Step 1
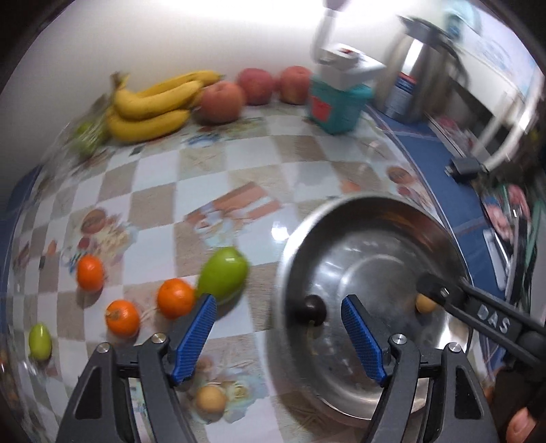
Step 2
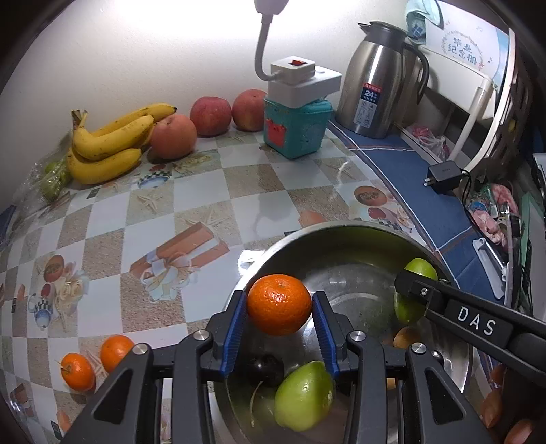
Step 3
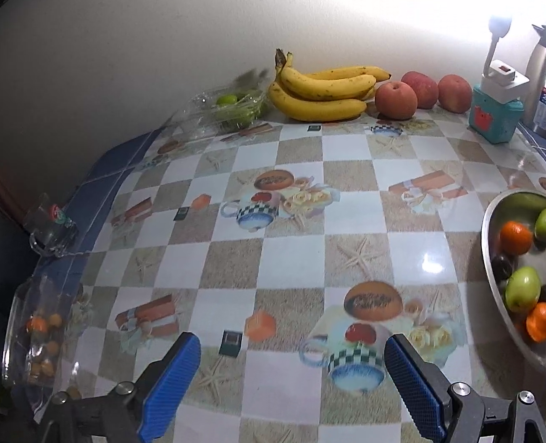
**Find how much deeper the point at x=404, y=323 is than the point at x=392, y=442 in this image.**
2.5 inches

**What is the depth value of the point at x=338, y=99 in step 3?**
15.6 inches

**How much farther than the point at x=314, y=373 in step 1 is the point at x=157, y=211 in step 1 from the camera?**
2.7 inches

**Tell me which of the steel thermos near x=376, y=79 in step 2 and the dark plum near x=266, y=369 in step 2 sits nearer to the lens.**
the dark plum

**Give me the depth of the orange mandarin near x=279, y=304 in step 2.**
4.2 inches

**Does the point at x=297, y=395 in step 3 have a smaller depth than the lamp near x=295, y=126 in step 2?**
yes

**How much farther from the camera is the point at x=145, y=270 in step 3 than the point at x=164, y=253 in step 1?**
4.3 inches

